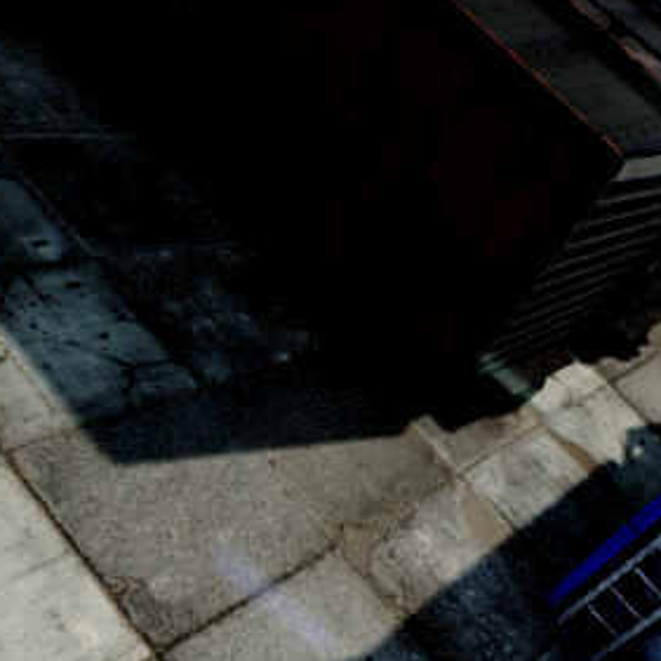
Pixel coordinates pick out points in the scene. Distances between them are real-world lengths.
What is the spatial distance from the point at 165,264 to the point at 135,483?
3.03m

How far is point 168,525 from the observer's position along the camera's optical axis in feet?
20.5

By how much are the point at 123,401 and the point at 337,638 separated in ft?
9.48

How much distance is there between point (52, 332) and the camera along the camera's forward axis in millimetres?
7372

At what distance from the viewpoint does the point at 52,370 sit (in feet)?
23.1

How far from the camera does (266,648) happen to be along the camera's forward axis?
18.7 feet

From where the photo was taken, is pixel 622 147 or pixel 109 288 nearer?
pixel 622 147

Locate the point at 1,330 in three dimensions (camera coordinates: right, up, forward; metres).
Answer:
(-2.87, -0.08, 7.16)

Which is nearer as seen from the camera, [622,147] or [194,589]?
[194,589]

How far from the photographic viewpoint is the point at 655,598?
6.26m

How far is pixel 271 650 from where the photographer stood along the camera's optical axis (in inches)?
224

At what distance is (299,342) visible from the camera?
8.69 m

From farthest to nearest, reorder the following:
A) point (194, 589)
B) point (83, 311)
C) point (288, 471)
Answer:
1. point (83, 311)
2. point (288, 471)
3. point (194, 589)

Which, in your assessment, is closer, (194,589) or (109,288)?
(194,589)

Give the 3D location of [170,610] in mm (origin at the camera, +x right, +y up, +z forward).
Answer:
(-1232, -2168, 5658)

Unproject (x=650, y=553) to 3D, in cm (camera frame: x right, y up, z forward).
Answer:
(289, -201, 629)

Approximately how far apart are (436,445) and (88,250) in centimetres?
418

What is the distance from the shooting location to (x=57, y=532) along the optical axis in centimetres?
583

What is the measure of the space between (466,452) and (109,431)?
388cm

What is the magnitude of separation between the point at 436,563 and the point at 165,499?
2.61 m

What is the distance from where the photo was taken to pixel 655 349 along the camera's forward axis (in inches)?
486

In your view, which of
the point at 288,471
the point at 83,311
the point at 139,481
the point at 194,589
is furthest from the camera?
the point at 83,311

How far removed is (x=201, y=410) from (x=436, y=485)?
254 centimetres
